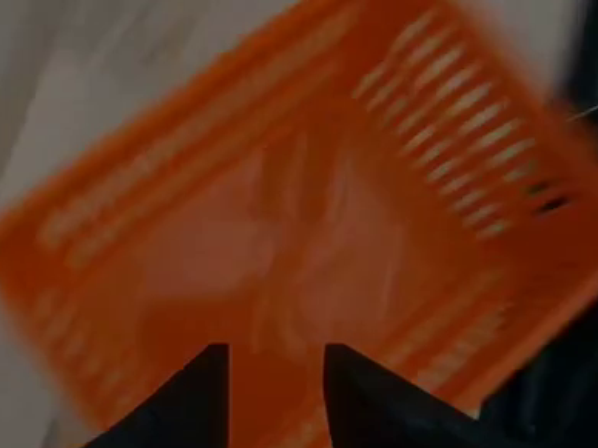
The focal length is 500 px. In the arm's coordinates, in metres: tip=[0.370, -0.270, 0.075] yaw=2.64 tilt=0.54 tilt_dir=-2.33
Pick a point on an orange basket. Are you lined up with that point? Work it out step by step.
Orange basket: at (353, 199)
Where the gripper would land: (233, 368)
Offset right in the image ≈ 0.046 m
Offset up in the image ≈ 0.065 m
Image right, in the arm's axes = (cos(yaw), sin(yaw)) = (cos(2.64), sin(2.64)) = (-0.877, 0.481)
Image up, in the arm's axes = (-sin(yaw), cos(yaw)) = (-0.481, -0.877)
Move = offset right × image right + offset up × image up = 0.046 × (-0.877, 0.481) + 0.065 × (-0.481, -0.877) = (-0.072, -0.035) m
Goal = tip + move = (0.370, -0.270) + (-0.072, -0.035) = (0.298, -0.305) m
Distance to move = √((-0.072)² + (-0.035)²) = 0.080 m
Lined up (within 0.02 m)? 0.080 ≥ 0.02, so no
